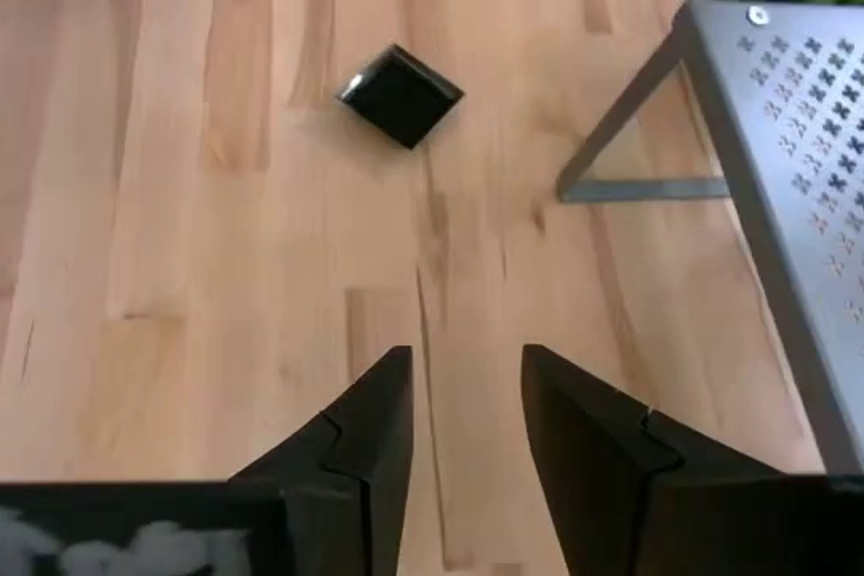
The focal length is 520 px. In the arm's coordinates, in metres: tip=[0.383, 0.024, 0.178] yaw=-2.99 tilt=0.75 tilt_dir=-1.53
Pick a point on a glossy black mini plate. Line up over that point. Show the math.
Glossy black mini plate: pixel (397, 93)
Spot straight below the gripper: (415, 450)
Gap right in the picture ≈ -0.015 m
Gap up in the picture ≈ 0.224 m
Picture right, in the arm's axes = (cos(yaw), sin(yaw)) = (cos(-2.99), sin(-2.99)) = (-0.989, -0.151)
Picture up, in the arm's axes = (-sin(yaw), cos(yaw)) = (0.151, -0.989)
Move = gap right × picture right + gap up × picture up = -0.015 × (-0.989, -0.151) + 0.224 × (0.151, -0.989) = (0.049, -0.219) m
Goal = tip + move = (0.383, 0.024) + (0.049, -0.219) = (0.432, -0.195) m
Distance to move = √(0.049² + (-0.219)²) = 0.224 m
Already lined up (within 0.02 m)? 0.224 ≥ 0.02, so no
